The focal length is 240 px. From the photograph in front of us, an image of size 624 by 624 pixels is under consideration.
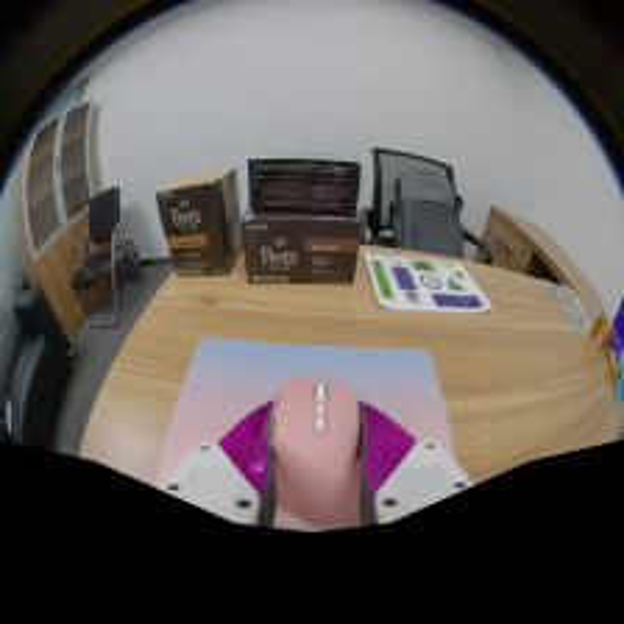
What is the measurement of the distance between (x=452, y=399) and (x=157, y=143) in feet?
6.393

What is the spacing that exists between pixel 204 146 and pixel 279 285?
144.3 cm

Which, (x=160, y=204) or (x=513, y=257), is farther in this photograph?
(x=513, y=257)

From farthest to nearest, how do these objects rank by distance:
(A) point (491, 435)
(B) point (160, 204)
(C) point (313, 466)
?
(B) point (160, 204) → (A) point (491, 435) → (C) point (313, 466)

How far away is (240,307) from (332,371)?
0.148 meters

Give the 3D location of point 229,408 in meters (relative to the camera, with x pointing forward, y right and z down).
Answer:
(0.204, -0.076, 0.089)

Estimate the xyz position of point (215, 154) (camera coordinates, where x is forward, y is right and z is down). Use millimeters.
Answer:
(1206, -607, -985)

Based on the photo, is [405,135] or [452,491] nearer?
[452,491]

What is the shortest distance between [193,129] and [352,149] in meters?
1.014

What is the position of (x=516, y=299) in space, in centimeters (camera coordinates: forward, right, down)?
(34.3, 39.4, -2.3)

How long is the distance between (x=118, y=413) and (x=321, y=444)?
22.9 centimetres

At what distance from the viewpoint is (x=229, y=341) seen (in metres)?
0.264

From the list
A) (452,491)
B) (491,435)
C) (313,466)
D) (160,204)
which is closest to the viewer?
(452,491)

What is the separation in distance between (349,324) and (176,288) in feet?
0.874

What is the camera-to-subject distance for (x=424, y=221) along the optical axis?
86.8cm

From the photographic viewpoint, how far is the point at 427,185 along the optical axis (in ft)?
2.787

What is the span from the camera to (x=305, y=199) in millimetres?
273

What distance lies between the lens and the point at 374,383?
228 millimetres

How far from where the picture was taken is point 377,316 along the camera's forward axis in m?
0.302

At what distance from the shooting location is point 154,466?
0.148 meters

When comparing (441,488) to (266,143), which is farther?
(266,143)

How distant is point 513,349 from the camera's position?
0.255m

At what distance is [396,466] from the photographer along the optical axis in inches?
3.14
